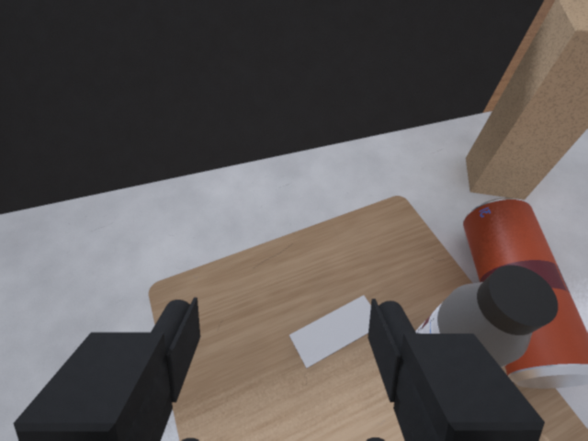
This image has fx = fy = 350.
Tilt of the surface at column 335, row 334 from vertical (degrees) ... 90 degrees
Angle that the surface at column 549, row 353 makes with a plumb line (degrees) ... 59 degrees
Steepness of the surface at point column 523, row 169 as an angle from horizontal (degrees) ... 90 degrees
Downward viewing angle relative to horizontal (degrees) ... 55 degrees
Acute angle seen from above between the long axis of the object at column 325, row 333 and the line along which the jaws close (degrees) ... 28 degrees
